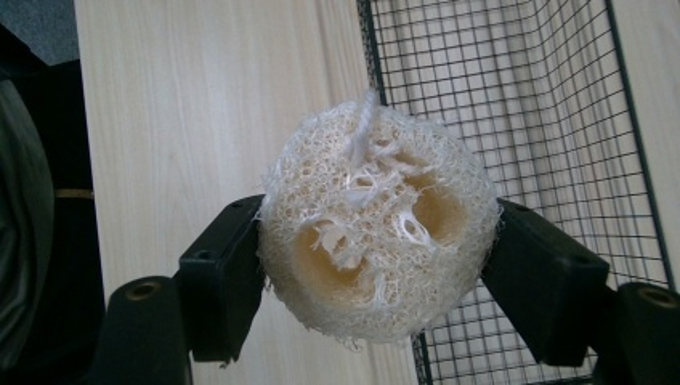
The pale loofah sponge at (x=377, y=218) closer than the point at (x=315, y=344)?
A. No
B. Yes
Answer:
B
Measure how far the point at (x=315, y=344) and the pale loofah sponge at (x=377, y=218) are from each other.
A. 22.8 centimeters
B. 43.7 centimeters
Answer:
A
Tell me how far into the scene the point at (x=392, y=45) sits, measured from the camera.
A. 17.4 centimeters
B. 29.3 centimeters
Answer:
B
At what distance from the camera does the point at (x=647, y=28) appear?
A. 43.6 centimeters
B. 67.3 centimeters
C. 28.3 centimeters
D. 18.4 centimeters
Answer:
C
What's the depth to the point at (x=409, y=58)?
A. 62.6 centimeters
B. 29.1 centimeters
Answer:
B
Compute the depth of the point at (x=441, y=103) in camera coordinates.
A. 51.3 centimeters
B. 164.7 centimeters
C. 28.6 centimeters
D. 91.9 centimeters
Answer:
C
